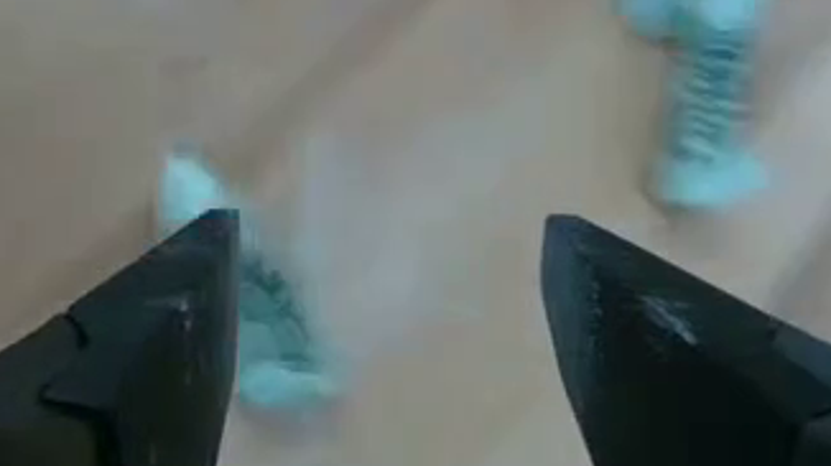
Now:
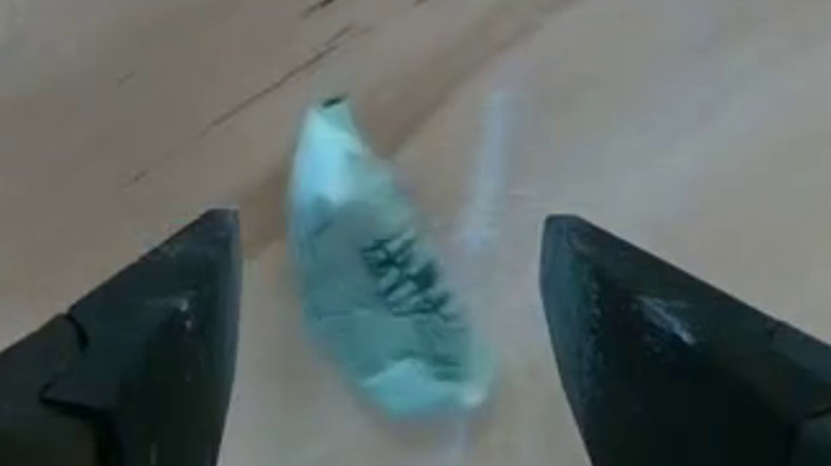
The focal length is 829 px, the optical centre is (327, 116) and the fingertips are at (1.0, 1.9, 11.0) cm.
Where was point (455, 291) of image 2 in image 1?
[297, 299]
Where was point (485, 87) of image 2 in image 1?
[305, 130]
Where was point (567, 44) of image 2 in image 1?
[363, 92]
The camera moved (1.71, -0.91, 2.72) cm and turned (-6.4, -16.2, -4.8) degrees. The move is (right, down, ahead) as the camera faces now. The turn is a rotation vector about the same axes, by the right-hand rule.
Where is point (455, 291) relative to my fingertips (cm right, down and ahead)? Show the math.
Match in image 1: (297, 299)
Lens distortion: small
Without the rotation = (297, 299) rotated by (6.4, 16.2, 4.8) degrees = (522, 214)
Parallax in y = 214 - 291 = -77 px
Pixels from centre = 214 - 116 = 98 px
Depth = (focal length * move down - pixels from centre * move ahead) / parallax = (829 * (-0.91) - 98 * 2.72) / (-77) = (-754.39 - 266.56) / (-77) = -1020.95 / (-77) = 13.3 cm
Right of the camera = (x - centre x) * depth / focal length = (455 - 327) * 13.3 / 829 = 2.1 cm
Down from the camera = (y - centre y) * depth / focal length = (291 - 116) * 13.3 / 829 = 2.8 cm
Offset = (right, down, depth) - fingertips = (2.1, 2.8, 13.3) - (1.0, 1.9, 11.0) = (1.1, 0.9, 2.3) cm
Between the fingers? no
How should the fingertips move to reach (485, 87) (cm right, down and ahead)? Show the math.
Match in image 1: (305, 130)
Lens distortion: small
Without the rotation = (305, 130) rotated by (6.4, 16.2, 4.8) degrees = (547, 44)
Parallax in x = 547 - 485 = 62 px
Pixels from centre = 547 - 327 = 220 px
Depth = (focal length * move right - pixels from centre * move ahead) / parallax = (829 * 1.71 - 220 * 2.72) / 62 = (1417.59 - 598.4) / 62 = 819.19 / 62 = 13.2 cm
Right of the camera = (x - centre x) * depth / focal length = (485 - 327) * 13.2 / 829 = 2.5 cm
Down from the camera = (y - centre y) * depth / focal length = (87 - 116) * 13.2 / 829 = -0.5 cm
Offset = (right, down, depth) - fingertips = (2.5, -0.5, 13.2) - (1.0, 1.9, 11.0) = (1.5, -2.4, 2.2) cm
Between the fingers? no
